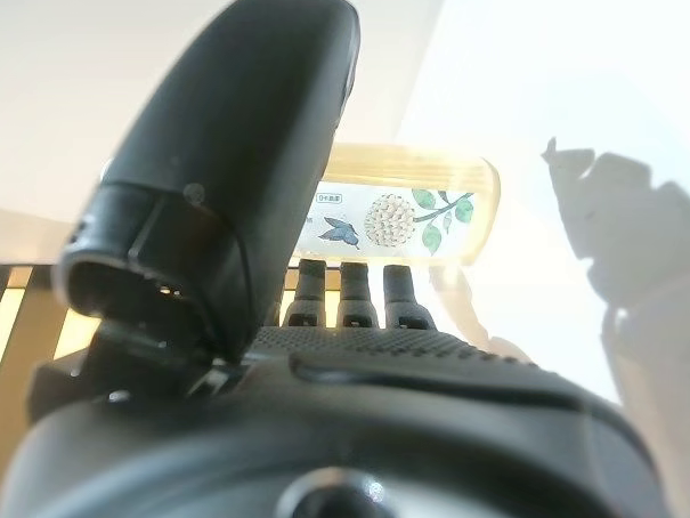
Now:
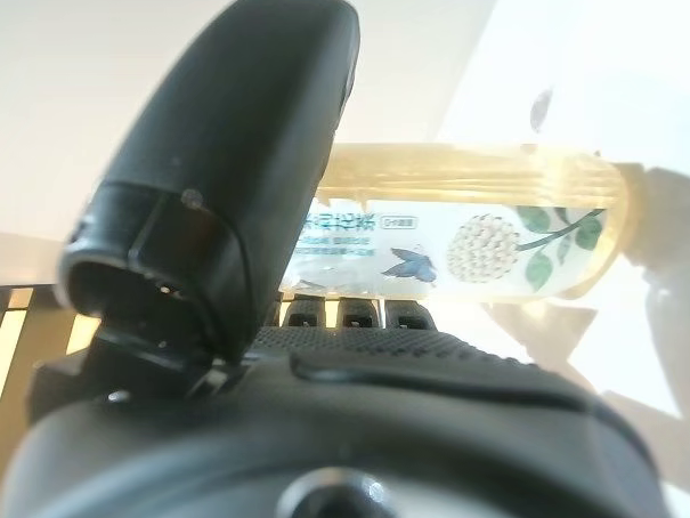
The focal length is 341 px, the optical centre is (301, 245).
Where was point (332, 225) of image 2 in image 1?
hidden
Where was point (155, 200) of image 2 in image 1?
on the gripper
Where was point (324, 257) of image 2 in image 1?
hidden
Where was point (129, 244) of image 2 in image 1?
on the gripper
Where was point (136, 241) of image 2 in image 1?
on the gripper
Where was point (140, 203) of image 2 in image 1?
on the gripper
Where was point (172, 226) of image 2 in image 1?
on the gripper
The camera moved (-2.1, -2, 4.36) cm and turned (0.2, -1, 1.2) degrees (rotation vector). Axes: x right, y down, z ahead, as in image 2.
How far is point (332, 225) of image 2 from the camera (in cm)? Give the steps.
In image 1: hidden, so can't triangulate
Estimated depth ~ 13.0 cm
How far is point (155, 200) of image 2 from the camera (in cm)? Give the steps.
In image 1: it moves with the camera, so can't triangulate
Estimated depth ~ 4.7 cm
